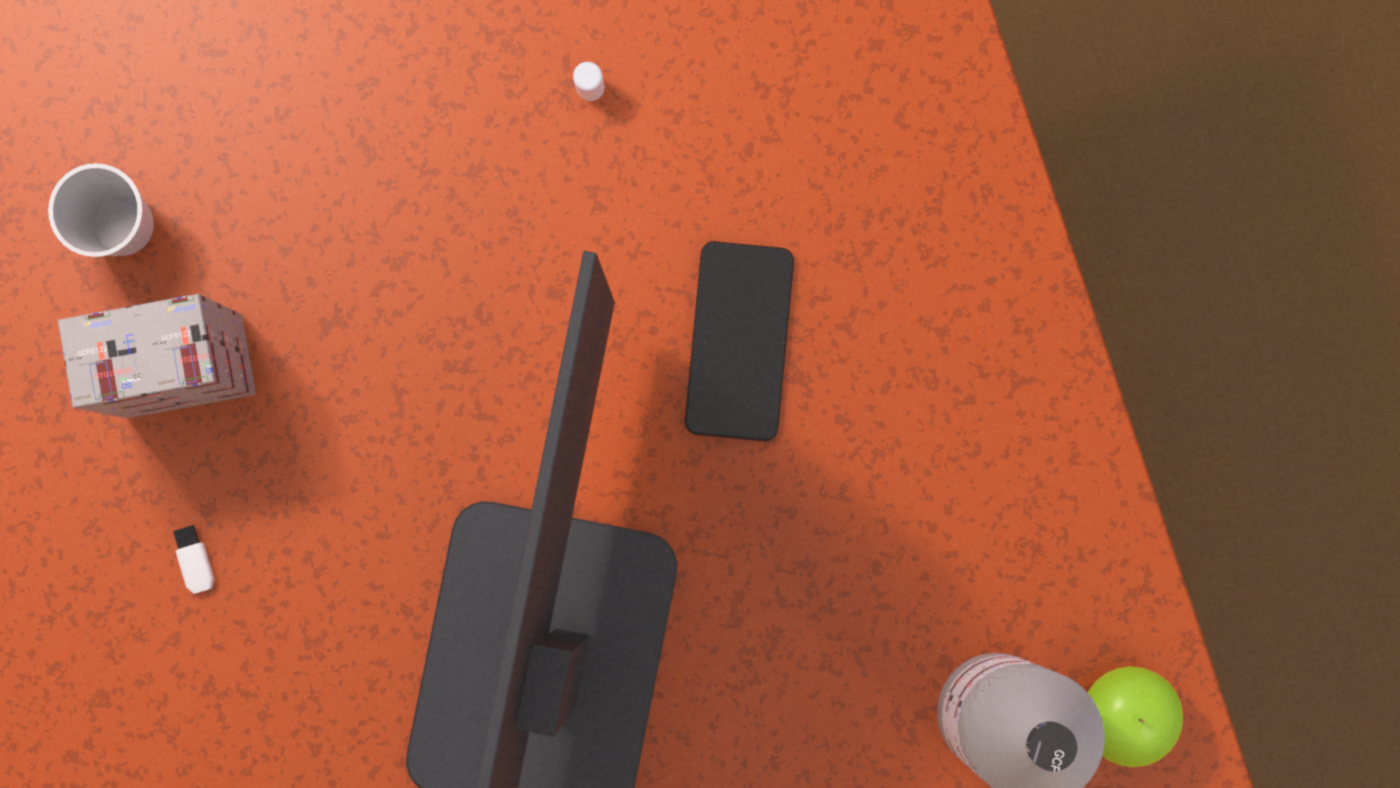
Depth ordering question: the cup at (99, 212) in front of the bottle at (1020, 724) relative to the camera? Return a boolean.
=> false
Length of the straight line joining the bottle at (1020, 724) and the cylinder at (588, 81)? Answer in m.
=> 0.58
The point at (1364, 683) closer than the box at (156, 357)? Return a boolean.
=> false
